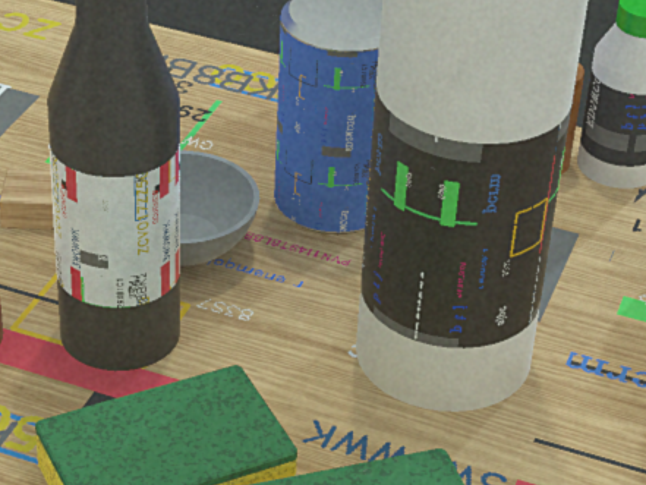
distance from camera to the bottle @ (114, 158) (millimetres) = 785
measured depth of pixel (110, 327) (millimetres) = 844
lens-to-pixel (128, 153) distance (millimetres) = 785
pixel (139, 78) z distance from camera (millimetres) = 775
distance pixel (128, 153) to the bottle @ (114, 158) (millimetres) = 6
